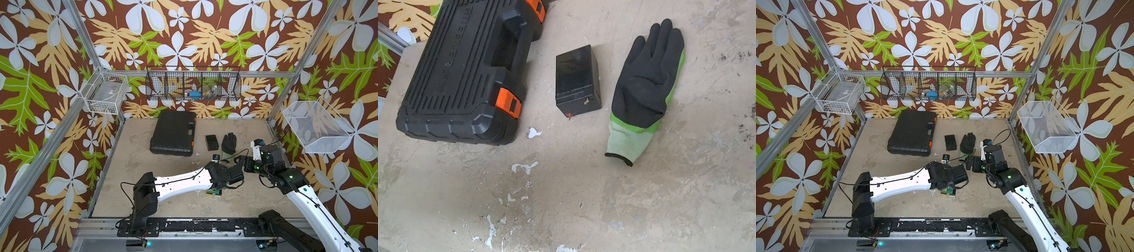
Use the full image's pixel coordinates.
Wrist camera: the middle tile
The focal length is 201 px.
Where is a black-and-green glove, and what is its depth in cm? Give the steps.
Location: (647, 79)
Opposite edges: (618, 158), (670, 20)
Span in the image = sqrt((670 - 618)**2 + (158 - 20)**2) = 147 px
True span ~ 24.2 cm
Depth = focal length * true span / span in the image = 201 * 24.2 / 147 = 33.1 cm
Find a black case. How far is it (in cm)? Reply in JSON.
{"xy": [474, 64], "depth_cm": 39.5}
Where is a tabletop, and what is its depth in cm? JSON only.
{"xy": [740, 194], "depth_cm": 26.7}
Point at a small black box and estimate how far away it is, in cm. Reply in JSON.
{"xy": [577, 81], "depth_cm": 34.0}
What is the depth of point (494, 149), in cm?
42.2
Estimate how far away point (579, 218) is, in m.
0.327
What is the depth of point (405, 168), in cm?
50.0
